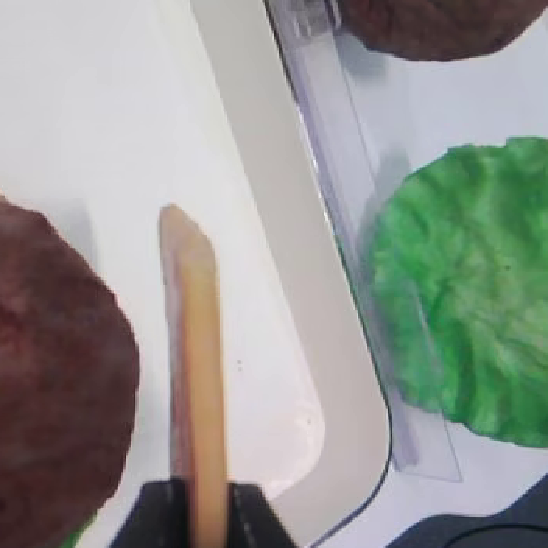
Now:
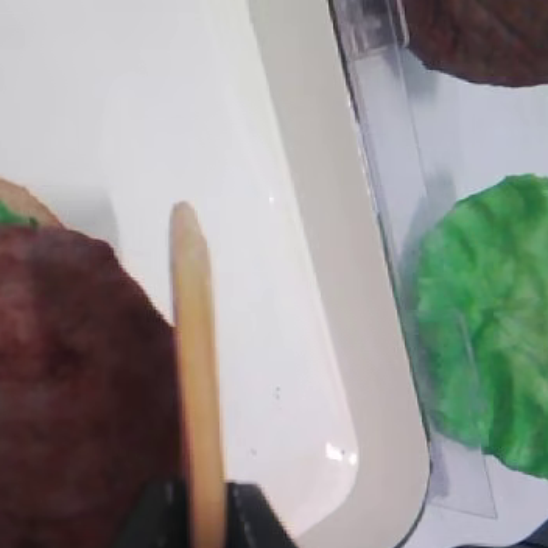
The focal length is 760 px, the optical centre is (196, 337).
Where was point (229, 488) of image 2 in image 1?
on the gripper
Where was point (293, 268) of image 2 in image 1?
[247, 246]
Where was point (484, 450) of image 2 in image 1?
[449, 417]
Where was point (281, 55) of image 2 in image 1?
[221, 45]
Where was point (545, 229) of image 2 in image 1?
[488, 196]
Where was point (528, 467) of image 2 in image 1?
[495, 433]
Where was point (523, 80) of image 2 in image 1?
[453, 53]
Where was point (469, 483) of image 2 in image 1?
[435, 450]
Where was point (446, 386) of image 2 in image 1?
[407, 356]
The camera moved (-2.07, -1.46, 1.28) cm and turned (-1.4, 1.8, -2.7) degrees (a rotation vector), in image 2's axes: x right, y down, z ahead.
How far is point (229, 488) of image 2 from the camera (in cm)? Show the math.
In image 1: it moves with the camera, so can't triangulate
Estimated depth ≈ 11.3 cm
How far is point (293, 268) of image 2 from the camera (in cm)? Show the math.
In image 1: (247, 246)
Lens distortion: small
With the camera's turn undone = (247, 246) rotated by (1.4, -1.8, 2.7) degrees = (228, 229)
Shift in x = 228 − 293 = -65 px
Pixels from centre = 228 − 196 = 32 px
Depth = (focal length × move right − pixels from centre × move ahead) / shift = (760 × (-2.07) − 32 × 1.28) / (-65) = (-1573.2 − 40.96) / (-65) = -1614.16 / (-65) = 24.8 cm
